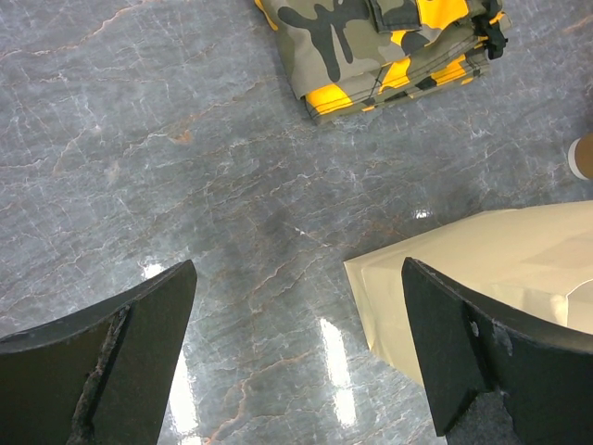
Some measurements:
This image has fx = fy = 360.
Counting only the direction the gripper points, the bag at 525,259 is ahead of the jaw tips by 1.7 inches.
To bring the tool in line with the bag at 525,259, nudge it right.
